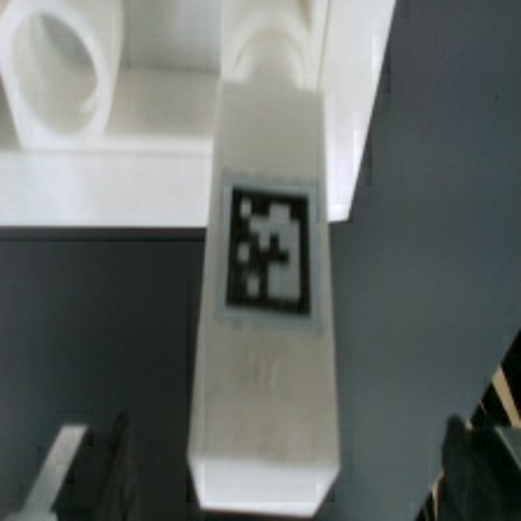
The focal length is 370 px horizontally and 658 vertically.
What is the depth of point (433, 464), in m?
0.335
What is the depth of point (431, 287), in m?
0.225
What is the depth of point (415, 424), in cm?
30.0
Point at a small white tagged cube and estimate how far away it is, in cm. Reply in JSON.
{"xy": [263, 426], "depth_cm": 8.3}
